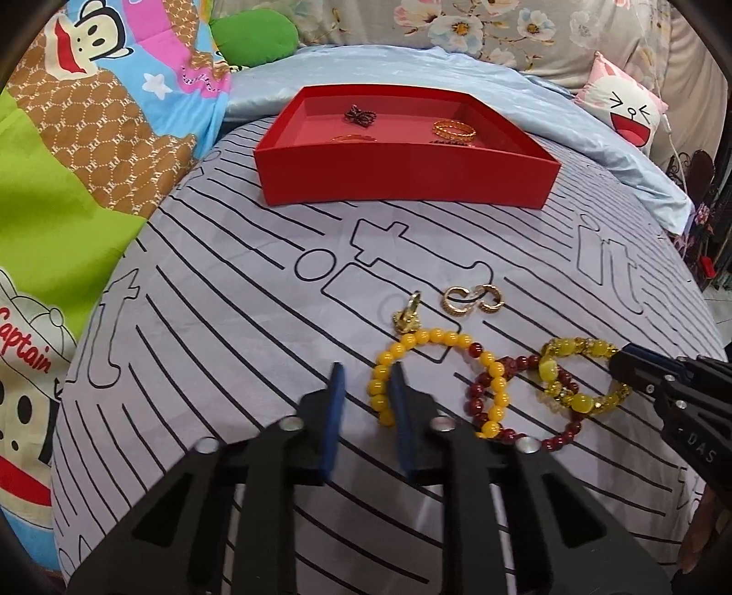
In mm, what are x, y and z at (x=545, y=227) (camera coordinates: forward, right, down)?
(199, 152, -60)

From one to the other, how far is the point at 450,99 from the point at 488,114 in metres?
0.085

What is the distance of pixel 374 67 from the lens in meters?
0.477

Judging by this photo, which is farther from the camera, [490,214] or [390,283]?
[490,214]

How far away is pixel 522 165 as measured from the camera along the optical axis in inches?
6.92

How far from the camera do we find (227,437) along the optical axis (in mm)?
107

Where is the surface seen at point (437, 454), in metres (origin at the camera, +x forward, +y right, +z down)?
(0.066, 0.019, 0.043)

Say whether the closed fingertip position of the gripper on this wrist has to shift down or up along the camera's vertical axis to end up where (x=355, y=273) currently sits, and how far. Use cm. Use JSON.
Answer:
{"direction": "up", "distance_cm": 4.9}

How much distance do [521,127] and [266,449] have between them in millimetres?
506

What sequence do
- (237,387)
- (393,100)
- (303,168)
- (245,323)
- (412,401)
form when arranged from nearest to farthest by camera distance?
1. (412,401)
2. (237,387)
3. (245,323)
4. (303,168)
5. (393,100)

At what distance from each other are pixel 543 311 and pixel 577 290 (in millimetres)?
44

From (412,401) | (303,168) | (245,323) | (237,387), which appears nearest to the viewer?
(412,401)

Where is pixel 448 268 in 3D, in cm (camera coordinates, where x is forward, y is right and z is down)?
(16.8, 5.1, -1.8)

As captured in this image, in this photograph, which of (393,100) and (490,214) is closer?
(490,214)

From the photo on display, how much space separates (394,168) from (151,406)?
0.700 ft

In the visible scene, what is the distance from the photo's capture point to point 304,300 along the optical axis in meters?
0.152

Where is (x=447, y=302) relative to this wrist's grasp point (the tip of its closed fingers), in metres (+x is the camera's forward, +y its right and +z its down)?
(0.021, 0.045, -0.032)

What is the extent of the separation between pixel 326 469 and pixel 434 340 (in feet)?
0.298

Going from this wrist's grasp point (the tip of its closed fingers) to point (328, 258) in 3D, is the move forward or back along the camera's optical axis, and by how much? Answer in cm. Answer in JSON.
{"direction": "forward", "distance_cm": 4.1}

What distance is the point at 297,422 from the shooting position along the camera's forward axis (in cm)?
7.5

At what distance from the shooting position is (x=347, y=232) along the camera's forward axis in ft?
0.609

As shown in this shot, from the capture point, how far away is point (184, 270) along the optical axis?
0.164 metres

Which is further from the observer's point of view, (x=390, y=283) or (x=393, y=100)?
(x=393, y=100)

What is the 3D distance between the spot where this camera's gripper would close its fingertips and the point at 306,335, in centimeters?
3.5

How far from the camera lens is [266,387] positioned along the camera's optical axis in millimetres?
123

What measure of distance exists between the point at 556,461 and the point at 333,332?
4.50 inches

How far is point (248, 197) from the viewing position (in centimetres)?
21.1
